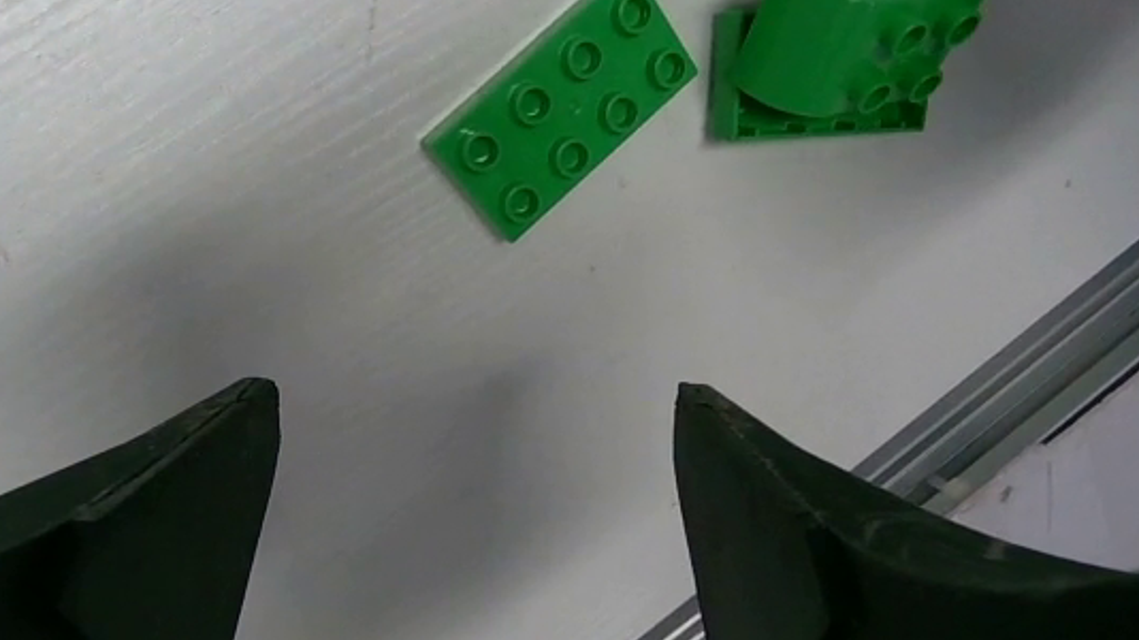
Operator: What is the true length of the flat green plate located at (564, 103), not its size in pixels? Reply in plain English.
Robot: About 2.5 in.
Operator: What's the distance from my viewpoint to the flat green plate located at (564, 103)? Reply in plain English.
Robot: Depth: 7.7 in.
Operator: Give me the width of the flat green plate located at (564, 103), please. Reply in plain English.
Robot: It measures about 1.3 in.
